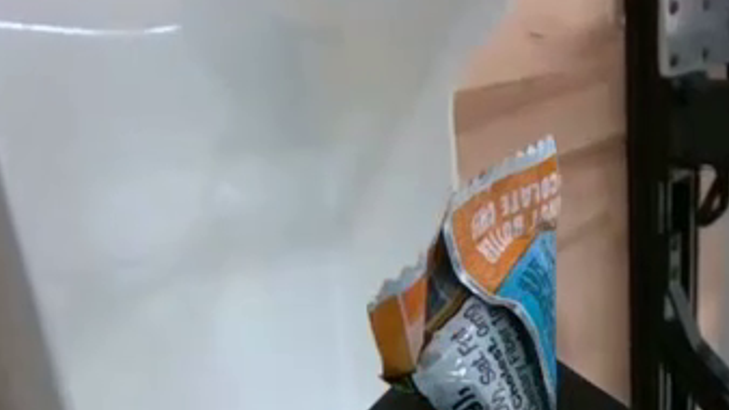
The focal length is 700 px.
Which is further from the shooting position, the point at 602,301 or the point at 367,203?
the point at 602,301

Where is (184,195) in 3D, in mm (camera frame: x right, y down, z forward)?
(-52, -2, 208)

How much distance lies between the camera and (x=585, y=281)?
0.401 meters

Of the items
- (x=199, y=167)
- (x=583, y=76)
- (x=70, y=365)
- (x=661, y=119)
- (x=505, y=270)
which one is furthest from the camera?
(x=661, y=119)

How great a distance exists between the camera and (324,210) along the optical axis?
24.2cm

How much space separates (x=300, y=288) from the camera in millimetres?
239

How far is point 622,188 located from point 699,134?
0.055 m

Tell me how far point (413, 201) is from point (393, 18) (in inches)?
2.27

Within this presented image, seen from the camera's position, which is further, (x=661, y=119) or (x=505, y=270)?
(x=661, y=119)

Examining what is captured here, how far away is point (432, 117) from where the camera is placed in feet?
0.710

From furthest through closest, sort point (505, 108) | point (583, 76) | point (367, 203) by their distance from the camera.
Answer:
point (583, 76) > point (505, 108) > point (367, 203)

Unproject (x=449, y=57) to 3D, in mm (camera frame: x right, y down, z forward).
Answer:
(25, -43, 207)

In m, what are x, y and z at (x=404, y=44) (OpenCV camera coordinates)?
(0.012, -0.047, 0.211)

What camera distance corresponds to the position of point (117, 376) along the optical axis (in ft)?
0.647

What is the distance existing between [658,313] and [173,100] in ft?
1.158

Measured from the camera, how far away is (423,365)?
77mm

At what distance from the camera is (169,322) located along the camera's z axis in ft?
0.681

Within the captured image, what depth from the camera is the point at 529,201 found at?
91 millimetres

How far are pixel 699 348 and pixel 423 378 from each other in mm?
424

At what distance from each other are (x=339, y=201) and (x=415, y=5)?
73mm

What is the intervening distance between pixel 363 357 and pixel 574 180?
0.607 feet

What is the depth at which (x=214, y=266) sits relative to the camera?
0.217 metres

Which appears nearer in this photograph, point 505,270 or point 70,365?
point 505,270
